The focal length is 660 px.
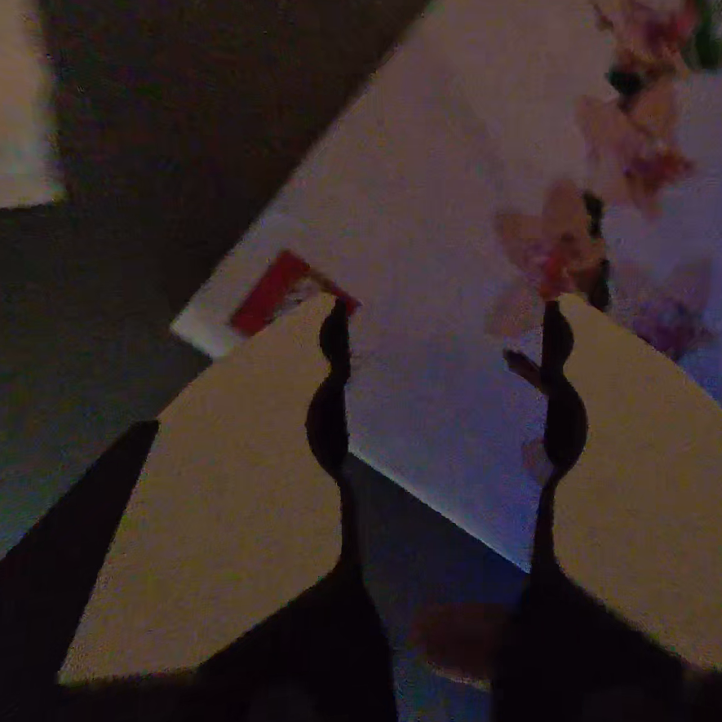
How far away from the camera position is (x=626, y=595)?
0.216ft

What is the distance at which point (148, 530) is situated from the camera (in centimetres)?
8.0

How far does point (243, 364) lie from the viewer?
0.350 ft

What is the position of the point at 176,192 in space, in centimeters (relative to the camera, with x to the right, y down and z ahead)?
(-4.1, -3.9, 15.9)

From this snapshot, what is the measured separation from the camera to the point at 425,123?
0.165m

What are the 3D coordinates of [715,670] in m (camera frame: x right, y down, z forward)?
(0.034, 0.029, 0.058)

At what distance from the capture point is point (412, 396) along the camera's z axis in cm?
16.7

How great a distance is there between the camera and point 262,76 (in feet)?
0.527

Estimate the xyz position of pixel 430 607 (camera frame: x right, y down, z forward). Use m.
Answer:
(0.020, 0.064, 0.171)

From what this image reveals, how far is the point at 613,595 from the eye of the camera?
0.066 metres

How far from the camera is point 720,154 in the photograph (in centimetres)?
17.9

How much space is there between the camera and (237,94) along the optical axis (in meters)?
0.160
